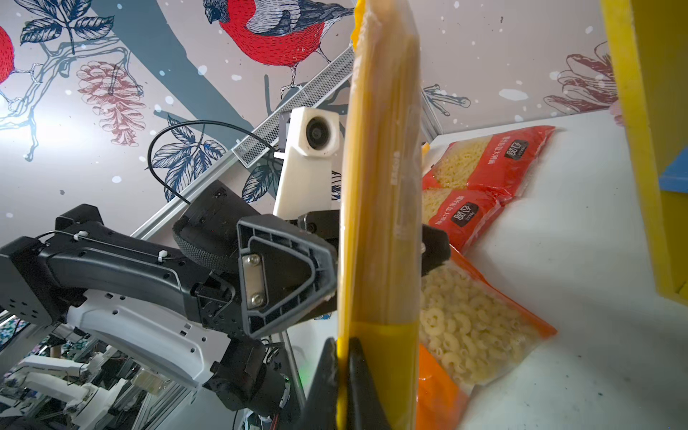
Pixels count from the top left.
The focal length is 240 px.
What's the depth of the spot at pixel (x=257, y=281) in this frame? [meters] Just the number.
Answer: 0.140
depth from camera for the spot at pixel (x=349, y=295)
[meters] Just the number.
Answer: 0.082
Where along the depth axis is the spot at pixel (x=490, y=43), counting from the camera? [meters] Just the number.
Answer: 0.544
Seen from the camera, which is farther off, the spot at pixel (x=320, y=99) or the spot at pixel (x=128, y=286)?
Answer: spot at pixel (x=320, y=99)
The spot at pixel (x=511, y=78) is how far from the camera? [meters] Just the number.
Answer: 0.556
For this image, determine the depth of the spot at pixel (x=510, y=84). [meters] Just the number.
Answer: 0.565
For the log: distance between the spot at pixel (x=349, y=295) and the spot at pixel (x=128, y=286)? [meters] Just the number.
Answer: 0.301
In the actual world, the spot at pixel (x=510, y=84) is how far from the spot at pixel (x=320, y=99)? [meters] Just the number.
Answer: 0.461
